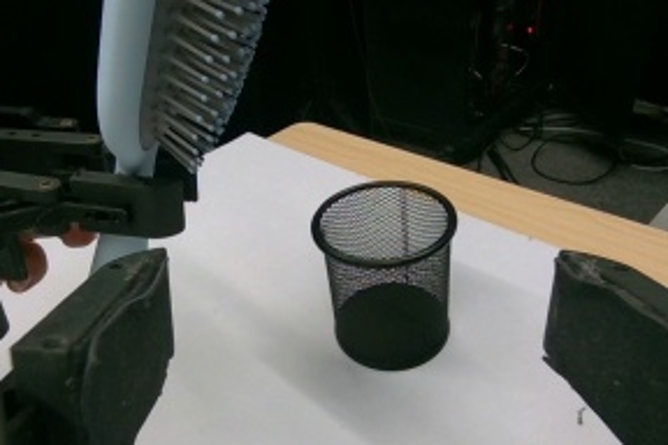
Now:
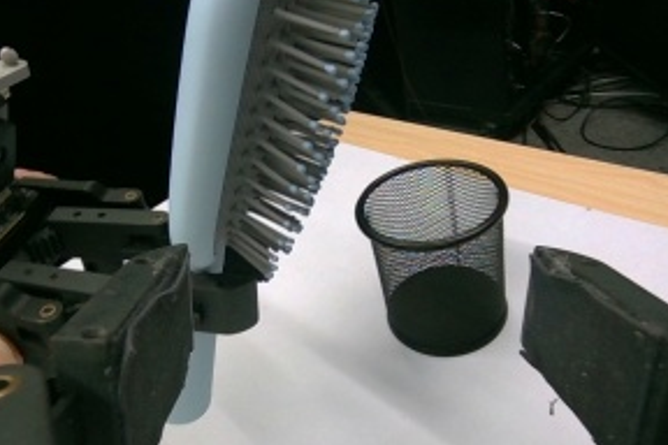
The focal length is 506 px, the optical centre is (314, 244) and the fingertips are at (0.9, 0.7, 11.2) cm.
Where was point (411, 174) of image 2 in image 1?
[368, 193]
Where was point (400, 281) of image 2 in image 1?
[349, 295]
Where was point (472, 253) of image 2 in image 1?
[420, 273]
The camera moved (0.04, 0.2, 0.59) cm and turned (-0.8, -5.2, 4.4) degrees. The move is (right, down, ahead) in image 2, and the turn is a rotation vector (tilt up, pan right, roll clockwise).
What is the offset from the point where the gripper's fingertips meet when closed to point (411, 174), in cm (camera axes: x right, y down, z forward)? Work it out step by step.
In image 1: (368, 193)
Lens distortion: small
Corrected for the turn = (368, 193) rotated by (0.8, 5.2, -4.4) degrees = (411, 179)
Parallax in y = 179 - 174 = 5 px, too small to triangulate
Depth: about 33.7 cm
Right of the camera = (x - centre x) * depth / focal length = (411 - 314) * 33.7 / 506 = 6.5 cm
Down from the camera = (y - centre y) * depth / focal length = (174 - 244) * 33.7 / 506 = -4.7 cm
Offset = (right, down, depth) - fingertips = (6.5, -4.7, 33.7) - (0.9, 0.7, 11.2) = (5.6, -5.4, 22.5) cm
Between the fingers? no
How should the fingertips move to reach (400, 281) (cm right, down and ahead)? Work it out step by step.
In image 1: (349, 295)
Lens distortion: small
Corrected for the turn = (349, 295) rotated by (0.8, 5.2, -4.4) degrees = (399, 284)
Parallax in y = 284 - 281 = 3 px, too small to triangulate
Depth: about 30.0 cm
Right of the camera = (x - centre x) * depth / focal length = (400 - 314) * 30.0 / 506 = 5.1 cm
Down from the camera = (y - centre y) * depth / focal length = (281 - 244) * 30.0 / 506 = 2.2 cm
Offset = (right, down, depth) - fingertips = (5.1, 2.2, 30.0) - (0.9, 0.7, 11.2) = (4.2, 1.5, 18.8) cm
Between the fingers? no
